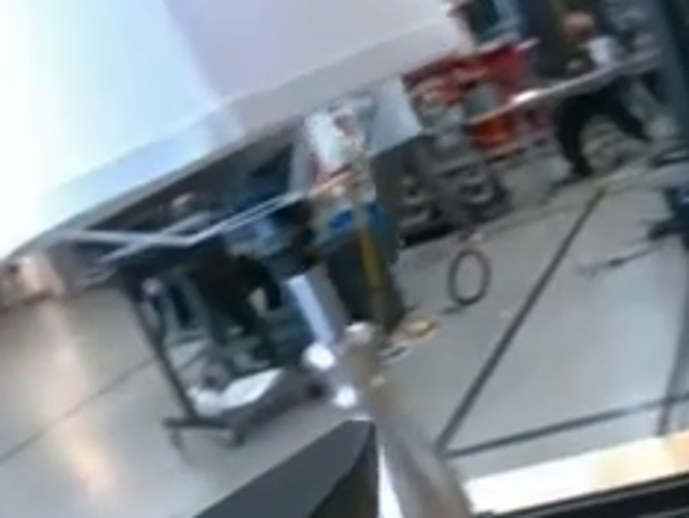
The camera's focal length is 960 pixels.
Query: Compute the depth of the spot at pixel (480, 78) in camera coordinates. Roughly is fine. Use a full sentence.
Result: From the lens, the spot at pixel (480, 78) is about 5.8 m away.
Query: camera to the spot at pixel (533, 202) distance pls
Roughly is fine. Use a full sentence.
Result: The estimated depth of the spot at pixel (533, 202) from the camera is 6.0 m.
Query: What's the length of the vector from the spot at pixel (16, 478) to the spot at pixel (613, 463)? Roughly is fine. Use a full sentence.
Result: The vector from the spot at pixel (16, 478) to the spot at pixel (613, 463) has a length of 4.8 m.
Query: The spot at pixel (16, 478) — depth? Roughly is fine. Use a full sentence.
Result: Measured from the camera, the spot at pixel (16, 478) is 5.1 m away.
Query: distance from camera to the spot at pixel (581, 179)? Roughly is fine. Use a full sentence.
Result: Relative to the camera, the spot at pixel (581, 179) sits at a depth of 5.8 m.
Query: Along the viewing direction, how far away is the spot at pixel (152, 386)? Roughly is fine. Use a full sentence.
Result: Looking through the camera, the spot at pixel (152, 386) is about 5.5 m away.
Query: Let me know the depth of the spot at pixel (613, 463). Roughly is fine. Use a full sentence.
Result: The photo places the spot at pixel (613, 463) at a depth of 0.8 m.
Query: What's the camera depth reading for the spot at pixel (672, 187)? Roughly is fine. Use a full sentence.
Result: The depth of the spot at pixel (672, 187) is 1.1 m.
